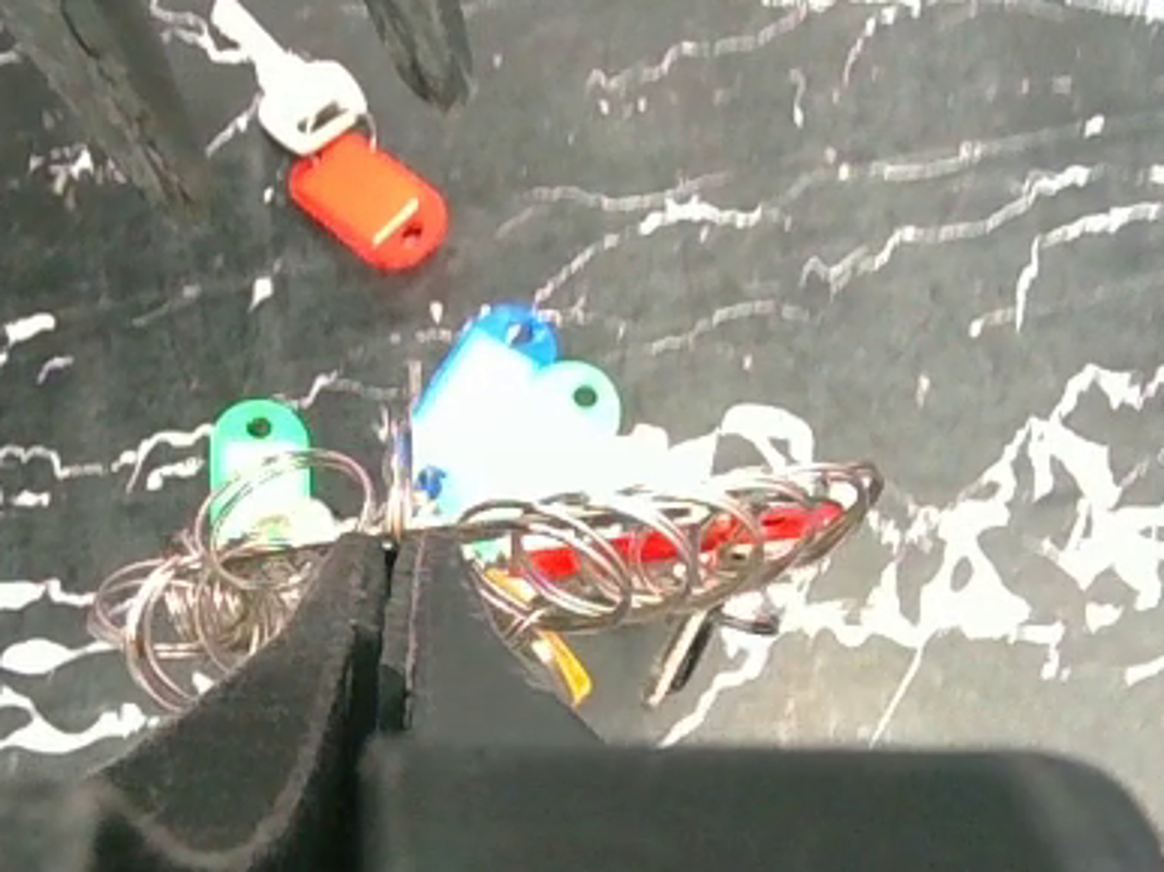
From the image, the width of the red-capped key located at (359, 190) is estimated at 2 cm.
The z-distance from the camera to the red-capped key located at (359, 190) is 31 cm.
